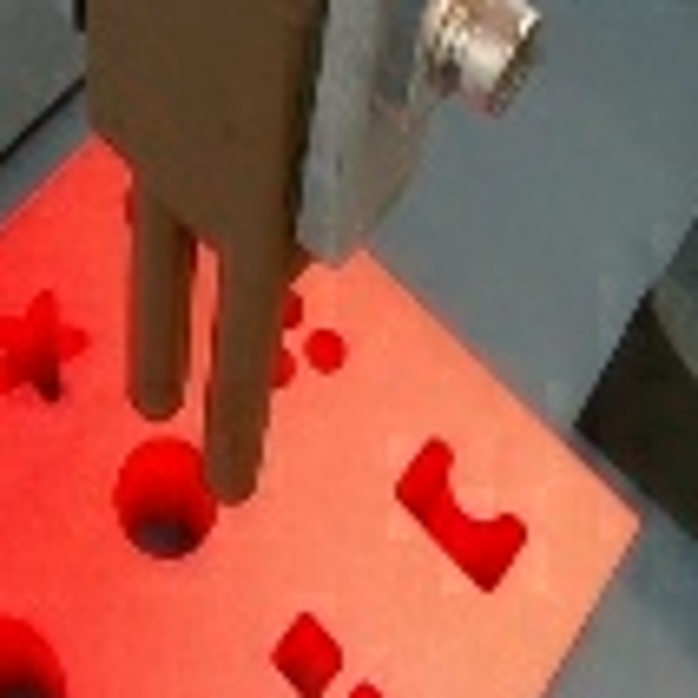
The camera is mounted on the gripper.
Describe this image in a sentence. A brown two-pronged gripper hangs over a red board with variously shaped cutouts, resting on a grey surface.
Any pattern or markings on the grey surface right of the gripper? No, it looks plain
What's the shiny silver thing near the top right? It looks like a metal screw or bolt head on the gripper hardware.
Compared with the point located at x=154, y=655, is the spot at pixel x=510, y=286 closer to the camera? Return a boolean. False
